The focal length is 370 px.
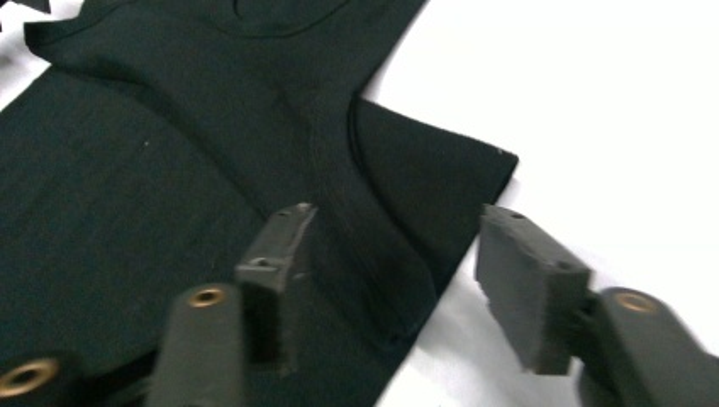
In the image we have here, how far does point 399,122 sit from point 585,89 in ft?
0.239

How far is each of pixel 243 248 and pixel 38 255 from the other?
143mm

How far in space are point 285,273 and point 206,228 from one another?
4.76 inches

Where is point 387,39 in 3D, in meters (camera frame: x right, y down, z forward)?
(0.014, -0.083, 0.187)

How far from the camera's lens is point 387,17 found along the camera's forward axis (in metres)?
0.194

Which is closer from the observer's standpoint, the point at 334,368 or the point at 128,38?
the point at 334,368

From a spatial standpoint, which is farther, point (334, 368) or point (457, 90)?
point (457, 90)

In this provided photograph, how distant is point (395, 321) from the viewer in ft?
0.348

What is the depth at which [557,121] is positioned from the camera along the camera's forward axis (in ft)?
0.461

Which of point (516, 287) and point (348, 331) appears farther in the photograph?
point (348, 331)

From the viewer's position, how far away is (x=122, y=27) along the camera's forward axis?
0.871 feet

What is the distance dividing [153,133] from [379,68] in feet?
0.461

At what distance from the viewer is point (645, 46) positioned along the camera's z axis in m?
0.141

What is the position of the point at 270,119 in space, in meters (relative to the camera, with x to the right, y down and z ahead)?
(-0.043, -0.040, 0.177)

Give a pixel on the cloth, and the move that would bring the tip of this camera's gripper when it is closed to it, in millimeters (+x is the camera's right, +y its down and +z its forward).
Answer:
[255, 128], offset (-59, -43, 65)

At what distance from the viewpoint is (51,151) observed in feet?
0.824

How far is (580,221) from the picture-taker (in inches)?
4.83

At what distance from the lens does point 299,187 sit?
5.80 inches
